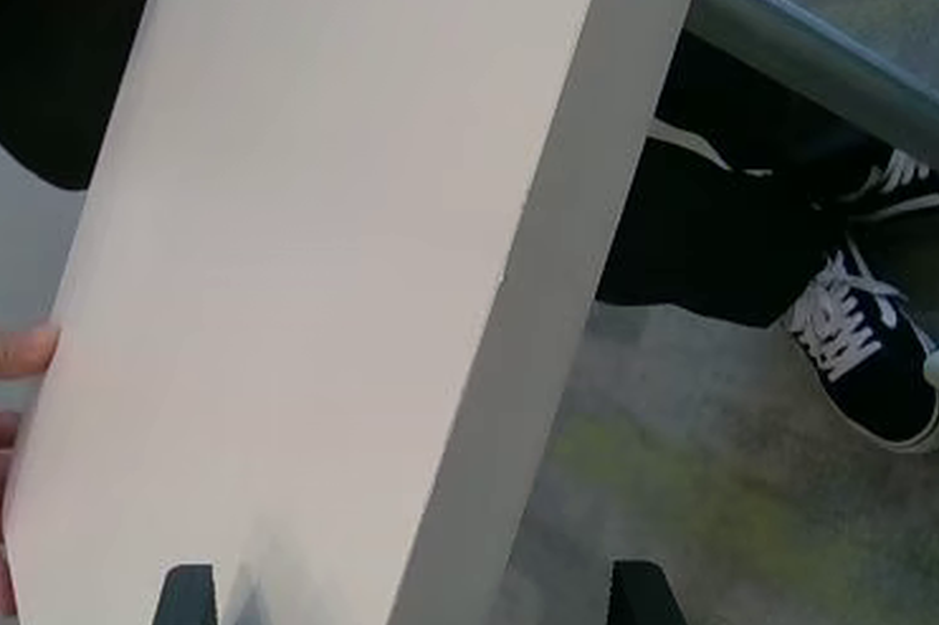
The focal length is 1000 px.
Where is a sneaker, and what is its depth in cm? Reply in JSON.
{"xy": [854, 330], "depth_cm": 90.5}
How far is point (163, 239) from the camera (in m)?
0.314
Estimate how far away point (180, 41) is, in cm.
37.1
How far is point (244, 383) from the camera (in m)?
0.209
